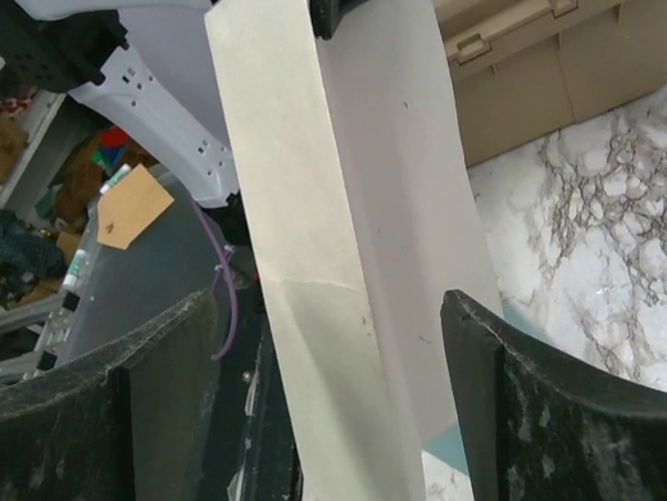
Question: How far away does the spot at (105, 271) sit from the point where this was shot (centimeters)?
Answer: 94.7 cm

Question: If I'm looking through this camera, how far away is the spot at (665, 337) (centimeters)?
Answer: 41.5 cm

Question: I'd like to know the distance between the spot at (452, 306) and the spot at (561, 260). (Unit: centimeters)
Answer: 41.6 cm

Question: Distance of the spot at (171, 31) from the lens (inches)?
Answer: 30.3 in

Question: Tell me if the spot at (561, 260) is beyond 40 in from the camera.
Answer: no

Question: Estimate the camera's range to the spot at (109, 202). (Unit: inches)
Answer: 42.6 in

